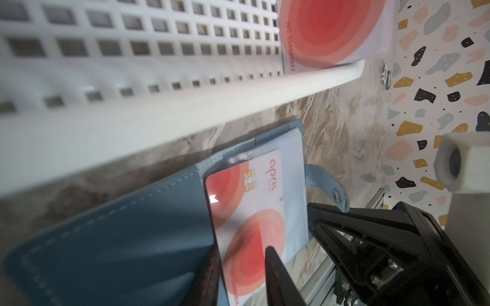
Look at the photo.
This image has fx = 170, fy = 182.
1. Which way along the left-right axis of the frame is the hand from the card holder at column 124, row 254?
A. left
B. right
B
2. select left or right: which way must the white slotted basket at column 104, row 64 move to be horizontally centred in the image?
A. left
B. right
B
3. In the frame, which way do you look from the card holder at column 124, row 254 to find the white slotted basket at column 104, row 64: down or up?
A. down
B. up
B
